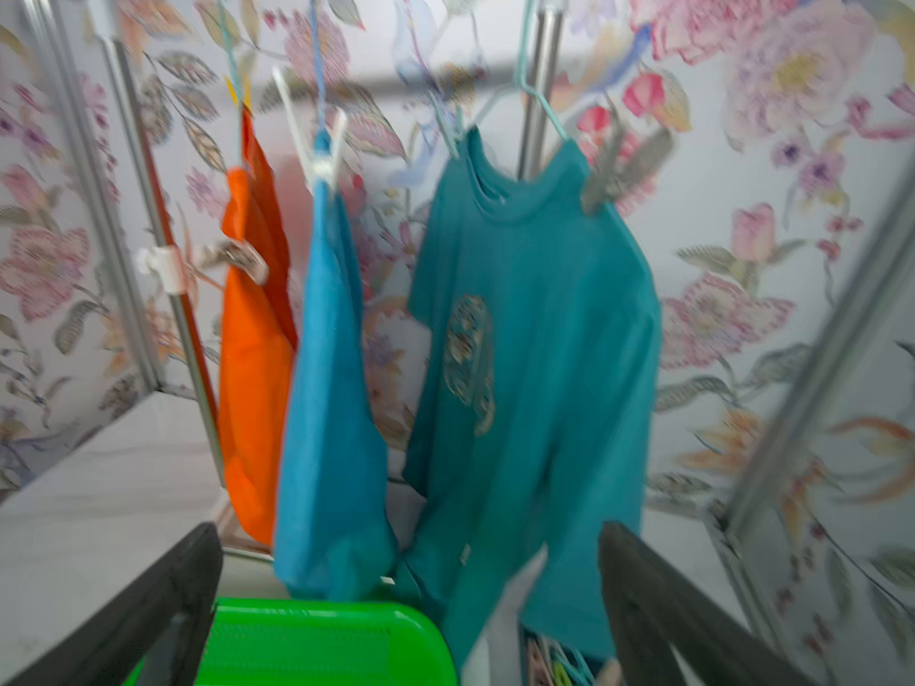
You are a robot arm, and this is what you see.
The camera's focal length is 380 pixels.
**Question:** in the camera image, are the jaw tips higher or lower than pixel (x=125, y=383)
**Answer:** The jaw tips are lower in the camera image.

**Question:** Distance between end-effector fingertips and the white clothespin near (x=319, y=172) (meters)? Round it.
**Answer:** About 0.21 m.

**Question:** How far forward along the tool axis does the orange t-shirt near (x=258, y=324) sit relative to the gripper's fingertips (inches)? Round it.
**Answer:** 9 in more.

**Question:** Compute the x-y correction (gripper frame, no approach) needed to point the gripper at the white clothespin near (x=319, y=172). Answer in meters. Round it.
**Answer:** Shift 0.06 m left and 0.06 m up.

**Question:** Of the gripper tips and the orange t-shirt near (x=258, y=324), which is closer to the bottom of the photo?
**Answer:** The gripper tips are closer to the bottom edge than the orange t-shirt near (x=258, y=324).

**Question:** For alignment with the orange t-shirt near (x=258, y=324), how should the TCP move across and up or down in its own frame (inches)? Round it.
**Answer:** The gripper should go 5 in left and 2 in down.

